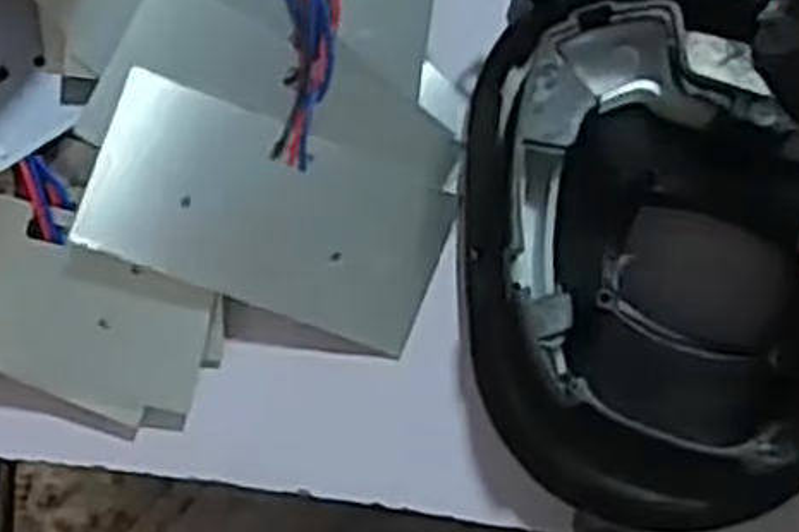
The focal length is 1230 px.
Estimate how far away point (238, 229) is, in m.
0.34
